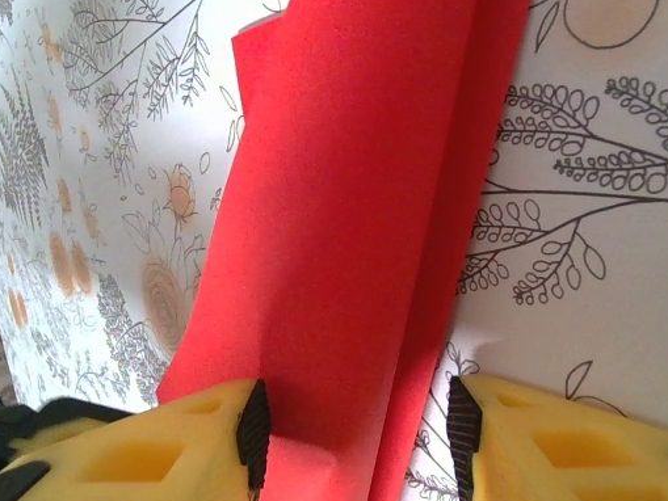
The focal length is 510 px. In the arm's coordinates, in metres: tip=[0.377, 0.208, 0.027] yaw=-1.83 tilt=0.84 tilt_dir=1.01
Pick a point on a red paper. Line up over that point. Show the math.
Red paper: at (331, 226)
Spot straight below the gripper: (373, 393)
Offset right in the image ~ -0.007 m
Offset up in the image ~ 0.032 m
Image right, in the arm's axes = (cos(yaw), sin(yaw)) = (cos(-1.83), sin(-1.83)) = (-0.256, -0.967)
Image up, in the arm's axes = (-sin(yaw), cos(yaw)) = (0.967, -0.256)
Move = offset right * image right + offset up * image up = -0.007 * (-0.256, -0.967) + 0.032 * (0.967, -0.256) = (0.033, -0.001) m
Target = tip + move = (0.377, 0.208) + (0.033, -0.001) = (0.410, 0.207) m
Distance to move = sqrt(0.033**2 + (-0.001)**2) = 0.033 m
Lined up already (within 0.02 m)? 0.033 >= 0.02, so no
